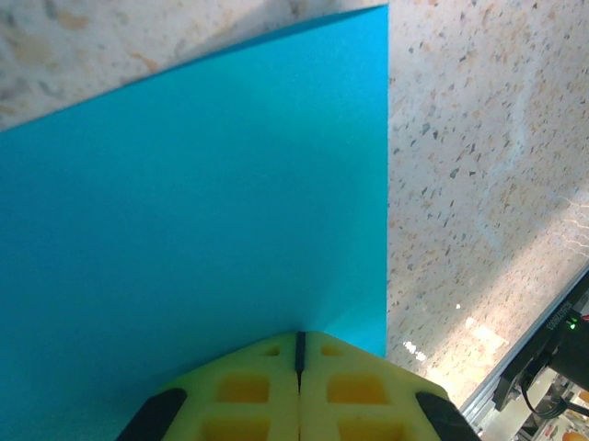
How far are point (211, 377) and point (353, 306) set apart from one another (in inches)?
1.79

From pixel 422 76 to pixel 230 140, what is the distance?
51 millimetres

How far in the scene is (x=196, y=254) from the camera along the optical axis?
2.44 inches

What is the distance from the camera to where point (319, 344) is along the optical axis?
0.081 metres

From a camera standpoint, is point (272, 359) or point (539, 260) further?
point (539, 260)

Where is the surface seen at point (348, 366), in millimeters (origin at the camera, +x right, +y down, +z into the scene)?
(11, 29, 71)

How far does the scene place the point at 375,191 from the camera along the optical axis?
83 millimetres

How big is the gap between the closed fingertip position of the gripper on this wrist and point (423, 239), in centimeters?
5.4

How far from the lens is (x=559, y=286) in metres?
0.320

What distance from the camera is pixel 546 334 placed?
34.6 cm

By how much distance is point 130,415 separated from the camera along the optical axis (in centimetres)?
7.0

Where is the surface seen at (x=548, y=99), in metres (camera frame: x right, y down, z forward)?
(0.094, -0.044, 0.131)

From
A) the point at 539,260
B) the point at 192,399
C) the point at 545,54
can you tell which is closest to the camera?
the point at 192,399

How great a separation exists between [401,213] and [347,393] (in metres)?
0.050

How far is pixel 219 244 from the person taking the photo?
0.209ft

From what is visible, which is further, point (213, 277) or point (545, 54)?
point (545, 54)

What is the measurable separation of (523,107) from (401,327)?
8.8cm

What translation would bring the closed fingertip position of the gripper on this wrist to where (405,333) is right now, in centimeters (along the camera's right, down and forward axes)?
(4.2, 1.0, 4.6)

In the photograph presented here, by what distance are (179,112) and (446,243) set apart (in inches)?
4.22

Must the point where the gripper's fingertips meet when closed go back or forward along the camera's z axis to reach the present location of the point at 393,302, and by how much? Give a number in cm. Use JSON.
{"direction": "forward", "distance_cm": 2.8}

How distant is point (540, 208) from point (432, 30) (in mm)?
149

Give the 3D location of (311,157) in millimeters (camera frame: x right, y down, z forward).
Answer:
(3, -12, 67)

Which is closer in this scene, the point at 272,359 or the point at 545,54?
the point at 272,359

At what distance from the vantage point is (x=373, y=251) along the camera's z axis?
0.093 meters

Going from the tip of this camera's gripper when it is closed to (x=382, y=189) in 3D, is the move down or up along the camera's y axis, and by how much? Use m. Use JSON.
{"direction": "up", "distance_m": 0.041}

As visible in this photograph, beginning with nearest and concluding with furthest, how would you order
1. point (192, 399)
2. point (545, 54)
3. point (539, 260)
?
point (192, 399) → point (545, 54) → point (539, 260)

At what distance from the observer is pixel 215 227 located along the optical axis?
6.2 cm
